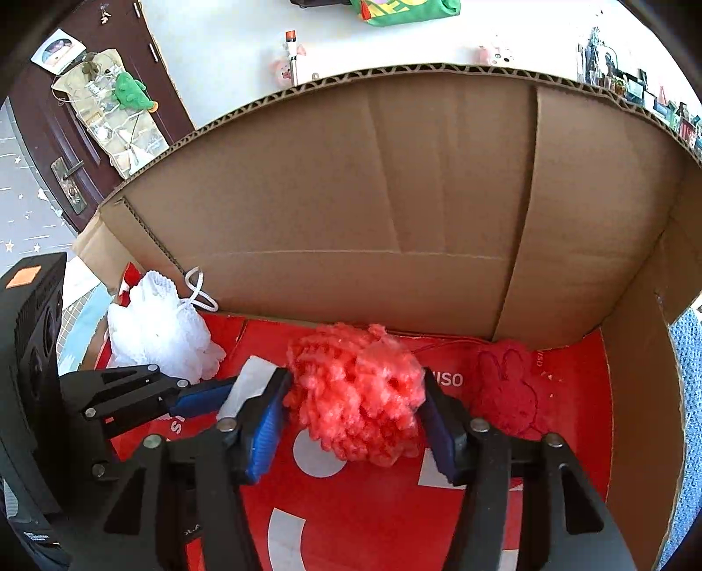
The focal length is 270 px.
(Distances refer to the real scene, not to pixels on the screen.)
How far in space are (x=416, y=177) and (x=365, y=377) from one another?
7.2 cm

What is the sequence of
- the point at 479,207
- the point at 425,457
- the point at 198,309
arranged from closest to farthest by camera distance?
the point at 479,207 → the point at 425,457 → the point at 198,309

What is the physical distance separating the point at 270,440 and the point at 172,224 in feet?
0.431

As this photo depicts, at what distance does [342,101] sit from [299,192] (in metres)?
0.041

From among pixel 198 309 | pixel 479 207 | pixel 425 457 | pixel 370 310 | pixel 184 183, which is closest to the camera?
pixel 479 207

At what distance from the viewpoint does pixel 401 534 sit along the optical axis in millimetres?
98

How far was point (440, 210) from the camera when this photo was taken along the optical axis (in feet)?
0.285

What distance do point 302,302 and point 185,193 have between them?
0.309ft

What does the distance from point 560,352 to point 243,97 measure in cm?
133.3

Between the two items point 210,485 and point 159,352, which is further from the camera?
point 159,352

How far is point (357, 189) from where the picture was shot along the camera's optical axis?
0.292 ft

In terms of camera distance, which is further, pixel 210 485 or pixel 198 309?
pixel 198 309

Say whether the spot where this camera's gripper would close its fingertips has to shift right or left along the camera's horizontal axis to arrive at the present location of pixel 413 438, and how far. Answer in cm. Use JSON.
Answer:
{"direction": "right", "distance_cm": 2.4}

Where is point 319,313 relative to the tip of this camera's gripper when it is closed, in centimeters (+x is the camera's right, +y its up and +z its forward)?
(-2.2, 3.1, 4.1)

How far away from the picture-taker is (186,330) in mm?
151

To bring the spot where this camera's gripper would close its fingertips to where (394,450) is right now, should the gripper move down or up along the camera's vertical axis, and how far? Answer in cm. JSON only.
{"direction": "down", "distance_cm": 2.2}

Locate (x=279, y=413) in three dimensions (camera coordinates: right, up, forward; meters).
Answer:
(-0.028, -0.042, 0.096)

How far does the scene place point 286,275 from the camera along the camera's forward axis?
0.144m

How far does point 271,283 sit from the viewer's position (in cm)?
15.5

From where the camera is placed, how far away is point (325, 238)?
0.373 feet

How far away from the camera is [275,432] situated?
3.54 inches

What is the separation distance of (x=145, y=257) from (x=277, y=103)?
18.3 cm

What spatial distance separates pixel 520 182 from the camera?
6.7 cm

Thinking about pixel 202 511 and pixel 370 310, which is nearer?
pixel 202 511

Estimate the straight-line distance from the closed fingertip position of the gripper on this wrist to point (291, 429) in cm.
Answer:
5.5

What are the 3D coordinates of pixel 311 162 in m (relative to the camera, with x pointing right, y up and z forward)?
(-0.014, 0.050, 0.083)

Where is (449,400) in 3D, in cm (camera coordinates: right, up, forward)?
(3.7, -3.6, 9.1)
